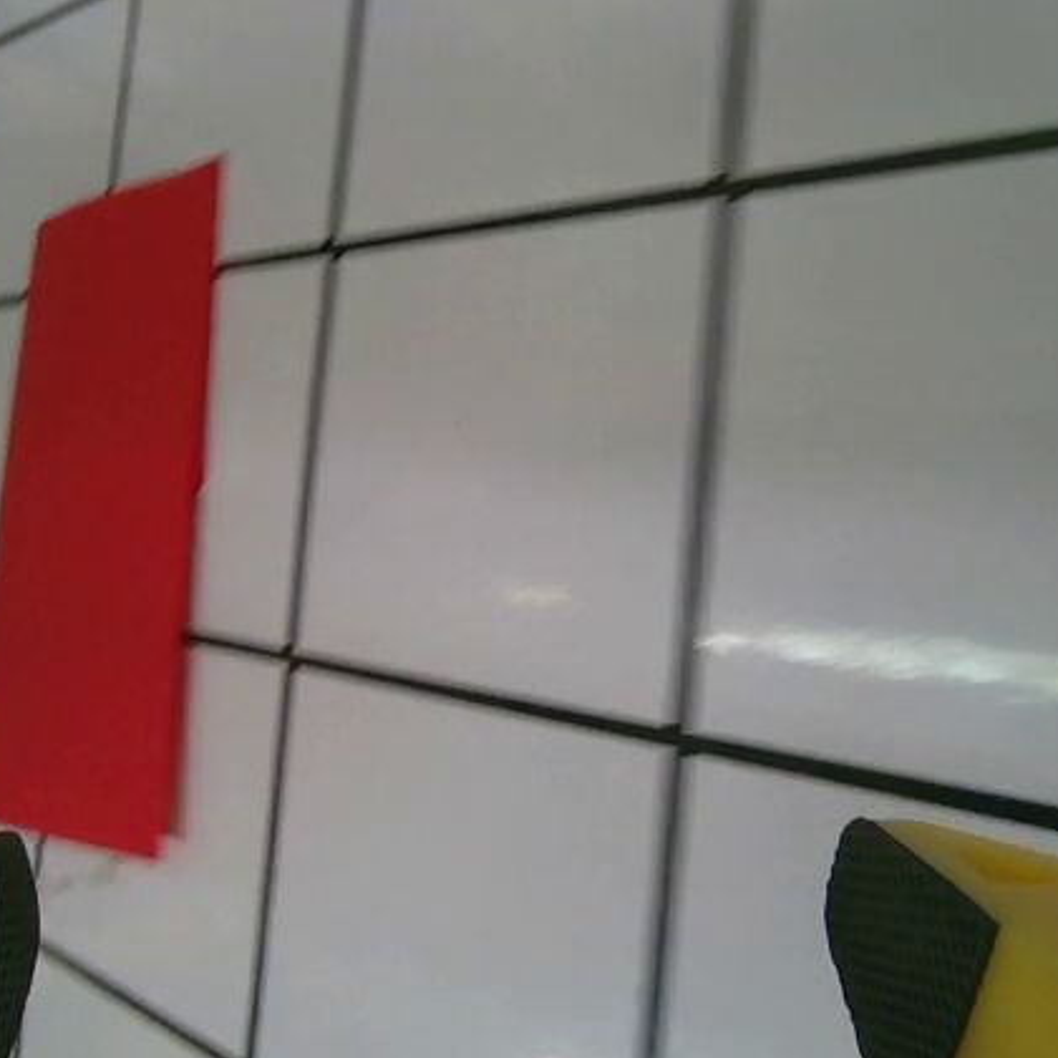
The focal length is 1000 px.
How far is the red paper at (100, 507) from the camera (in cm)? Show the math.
Physical size ≈ 19.4 cm
Edge pixels: (67, 837), (132, 191)
Size in pixels = √((132 − 67)² + (837 − 191)²) = 649 px
Depth = focal length × physical size ÷ size in pixels = 1000 × 19.4 ÷ 649 = 29.9 cm
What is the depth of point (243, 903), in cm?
24.3
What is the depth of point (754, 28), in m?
0.18
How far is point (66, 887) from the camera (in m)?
0.29
